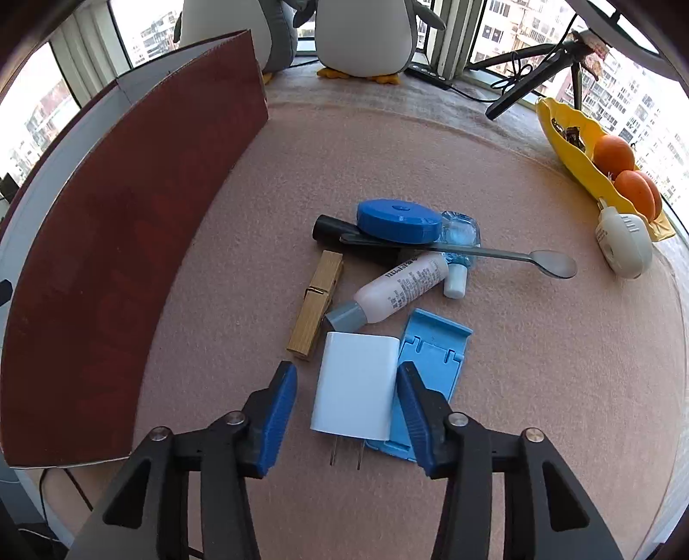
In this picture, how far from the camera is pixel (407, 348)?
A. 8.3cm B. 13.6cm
B
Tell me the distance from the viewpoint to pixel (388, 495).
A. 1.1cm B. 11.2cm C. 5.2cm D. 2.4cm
B
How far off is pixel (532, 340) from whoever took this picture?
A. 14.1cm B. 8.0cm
A
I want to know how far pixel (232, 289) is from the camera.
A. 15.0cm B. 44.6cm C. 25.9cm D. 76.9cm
A
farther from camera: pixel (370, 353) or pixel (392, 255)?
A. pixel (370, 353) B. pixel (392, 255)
B
